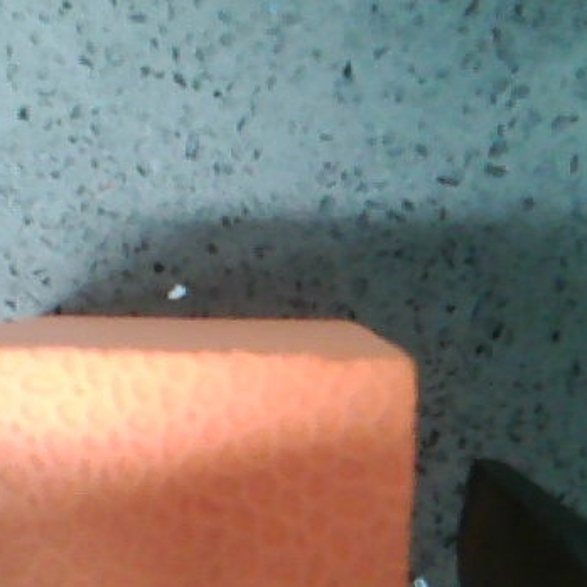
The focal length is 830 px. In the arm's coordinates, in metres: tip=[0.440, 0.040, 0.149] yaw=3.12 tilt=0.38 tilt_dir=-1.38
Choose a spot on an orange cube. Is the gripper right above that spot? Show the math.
Orange cube: pixel (149, 513)
Where the gripper would land: (211, 532)
Gap right in the image: about -0.004 m
Gap up in the image: about 0.009 m
Image right, in the arm's axes = (cos(yaw), sin(yaw)) = (cos(3.12), sin(3.12)) = (-1.000, 0.022)
Image up, in the arm's axes = (-sin(yaw), cos(yaw)) = (-0.022, -1.000)
Move = gap right * image right + gap up * image up = -0.004 * (-1.000, 0.022) + 0.009 * (-0.022, -1.000) = (0.004, -0.009) m
Target = tip + move = (0.440, 0.040) + (0.004, -0.009) = (0.444, 0.031) m
Distance to move = sqrt(0.004^2 + (-0.009)^2) = 0.010 m
Lined up (within 0.02 m)? 0.010 < 0.02, so yes
